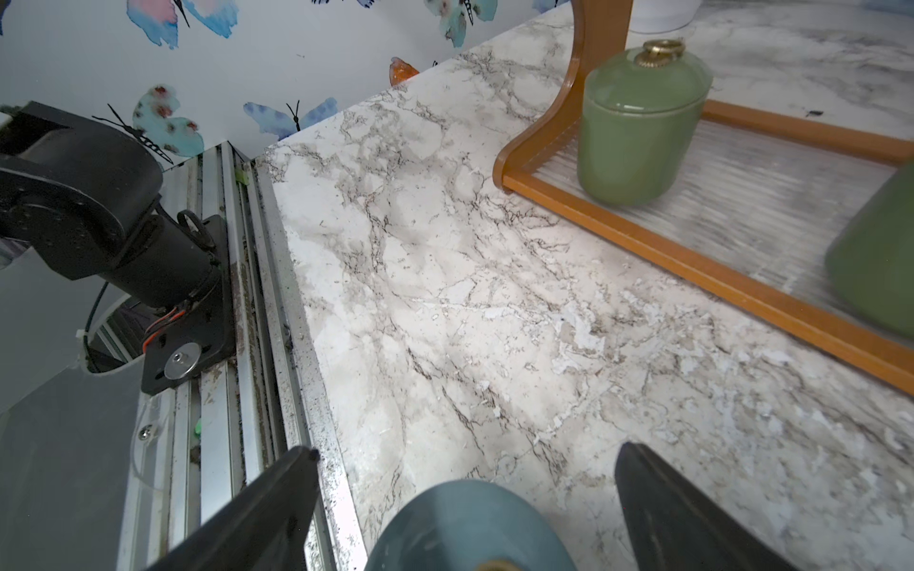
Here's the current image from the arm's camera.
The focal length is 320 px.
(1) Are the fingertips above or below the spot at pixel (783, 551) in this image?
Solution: The fingertips appear above the spot at pixel (783, 551) in the image.
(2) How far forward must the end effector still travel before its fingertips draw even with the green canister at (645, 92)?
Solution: Around 157 millimetres forward.
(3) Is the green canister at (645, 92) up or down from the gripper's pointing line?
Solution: It's up.
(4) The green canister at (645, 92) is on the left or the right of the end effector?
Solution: Right, no doubt.
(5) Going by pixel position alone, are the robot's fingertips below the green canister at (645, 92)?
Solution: Yes.
